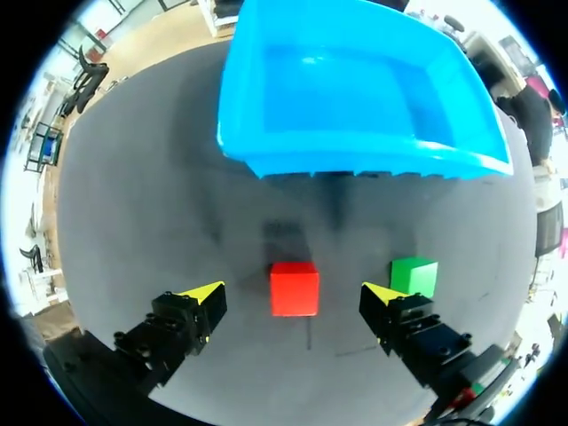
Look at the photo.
| distance between the green cube located at x=414, y=275 and the red cube located at x=294, y=288 (centimeters) | 8 |
| the blue plastic box located at x=355, y=98 to pixel x=444, y=231 straight line (centimeters) | 15 |
| which nearer the blue plastic box located at x=355, y=98 vs pixel x=281, y=295 | pixel x=281, y=295 |
